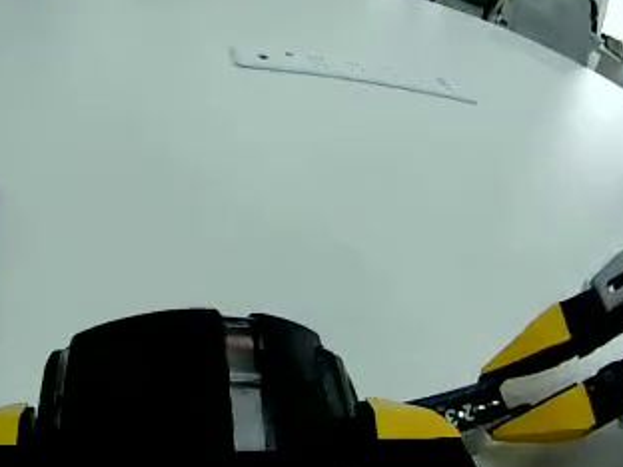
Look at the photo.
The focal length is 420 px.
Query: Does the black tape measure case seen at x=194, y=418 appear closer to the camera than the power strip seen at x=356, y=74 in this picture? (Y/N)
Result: Y
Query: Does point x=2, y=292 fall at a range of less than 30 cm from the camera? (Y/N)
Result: Y
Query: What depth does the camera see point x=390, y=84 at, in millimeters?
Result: 433 mm
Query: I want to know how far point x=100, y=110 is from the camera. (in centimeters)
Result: 26.8 cm
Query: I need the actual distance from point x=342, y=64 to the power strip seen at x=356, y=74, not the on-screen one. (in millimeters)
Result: 22 mm
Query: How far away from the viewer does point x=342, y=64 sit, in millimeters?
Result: 436 mm
